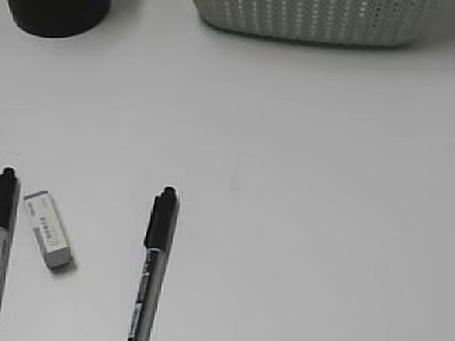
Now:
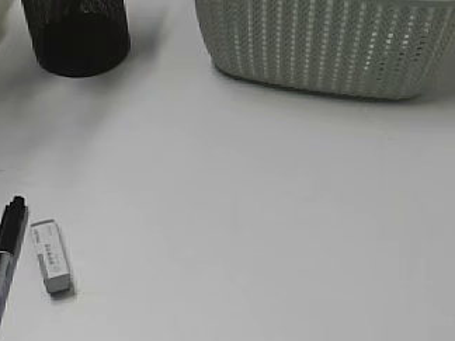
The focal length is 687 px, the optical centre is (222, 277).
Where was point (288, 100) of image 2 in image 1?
[280, 52]
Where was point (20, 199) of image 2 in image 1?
[10, 171]
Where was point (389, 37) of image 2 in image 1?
out of view
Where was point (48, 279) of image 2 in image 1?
[47, 254]
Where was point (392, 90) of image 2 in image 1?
[388, 37]
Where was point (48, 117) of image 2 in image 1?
[31, 81]
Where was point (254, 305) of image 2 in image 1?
[260, 270]
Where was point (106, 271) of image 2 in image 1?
[105, 242]
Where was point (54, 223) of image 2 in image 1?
[47, 195]
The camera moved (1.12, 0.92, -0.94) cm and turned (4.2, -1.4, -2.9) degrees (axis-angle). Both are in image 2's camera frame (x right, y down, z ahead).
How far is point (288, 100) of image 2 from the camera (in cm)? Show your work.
Match in image 1: (280, 52)
Lens distortion: small
With the camera's turn undone = (280, 52) rotated by (-4.2, 1.4, 2.9) degrees = (305, 110)
Disparity in x = 305 - 288 = 17 px
Pixels from centre = 305 - 222 = 83 px
Depth = (focal length · move right - pixels from centre · move ahead) / disparity = (687 · 1.12 - 83 · (-0.94)) / 17 = (769.44 - (-78.02)) / 17 = 847.46 / 17 = 49.9 cm
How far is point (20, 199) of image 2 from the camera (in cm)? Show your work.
Match in image 1: (10, 171)
Lens distortion: small
With the camera's turn undone = (10, 171) rotated by (-4.2, 1.4, 2.9) degrees = (34, 213)
Disparity in x = 34 - 20 = 14 px
Pixels from centre = 34 - 222 = -188 px
Depth = (focal length · move right - pixels from centre · move ahead) / disparity = (687 · 1.12 - (-188) · (-0.94)) / 14 = (769.44 - 176.72) / 14 = 592.72 / 14 = 42.3 cm
